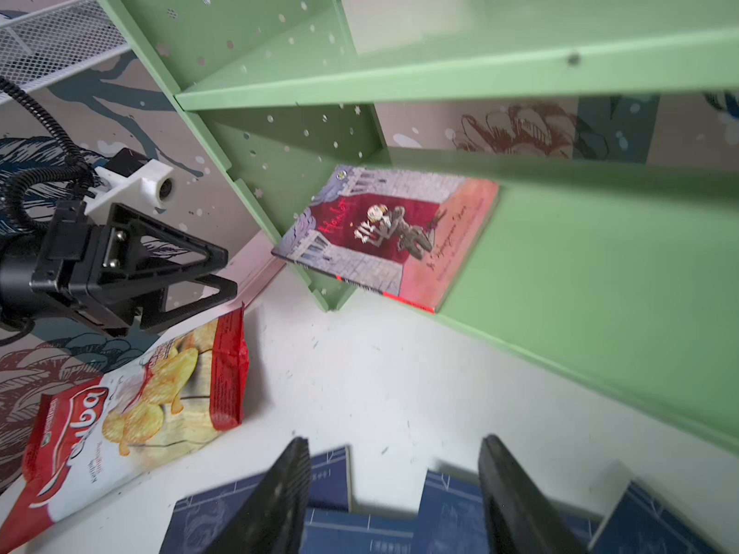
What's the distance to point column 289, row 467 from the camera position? Its depth is about 0.081 m.
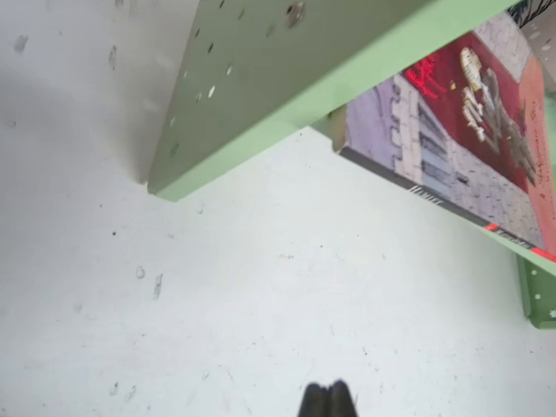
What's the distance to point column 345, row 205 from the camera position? Its depth is about 0.306 m.
